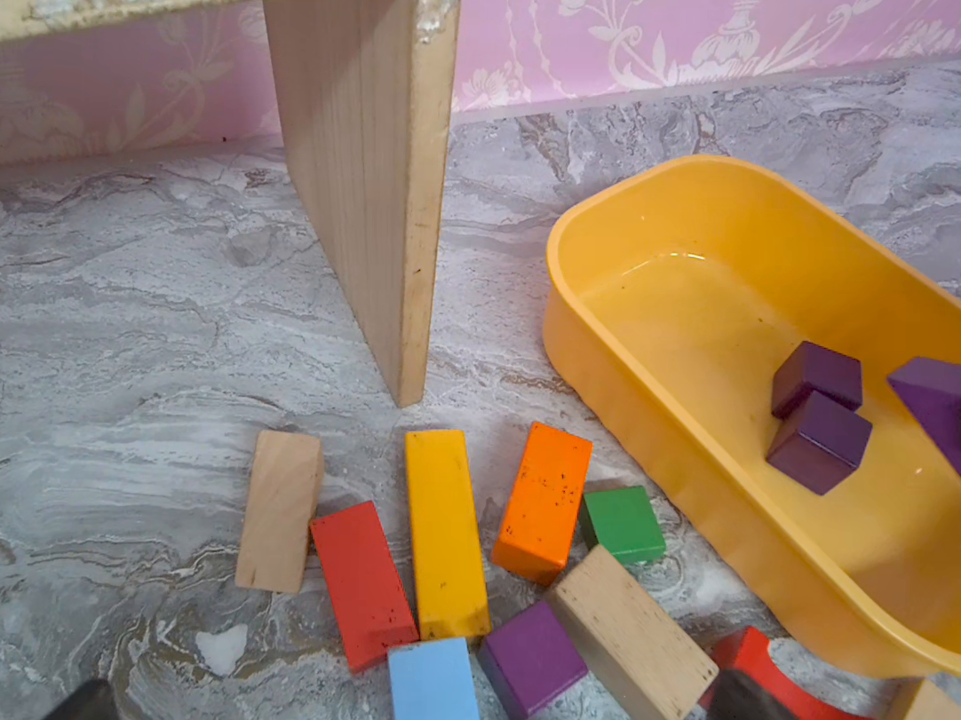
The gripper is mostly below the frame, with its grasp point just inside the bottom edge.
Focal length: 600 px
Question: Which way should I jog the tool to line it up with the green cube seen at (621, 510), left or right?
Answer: Right

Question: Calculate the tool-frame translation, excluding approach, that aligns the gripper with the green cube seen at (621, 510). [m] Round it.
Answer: Right 0.09 metres, down 0.09 metres

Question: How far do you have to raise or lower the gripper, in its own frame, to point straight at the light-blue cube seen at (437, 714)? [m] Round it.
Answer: Down 0.11 metres

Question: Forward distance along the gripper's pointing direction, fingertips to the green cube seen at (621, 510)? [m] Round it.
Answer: 0.15 metres

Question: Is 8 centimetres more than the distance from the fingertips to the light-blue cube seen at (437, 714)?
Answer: No

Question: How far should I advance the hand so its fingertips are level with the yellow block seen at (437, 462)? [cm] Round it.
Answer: 17 centimetres

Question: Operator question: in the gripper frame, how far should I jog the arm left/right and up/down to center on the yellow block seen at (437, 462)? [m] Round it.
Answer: Right 0.01 metres, down 0.08 metres

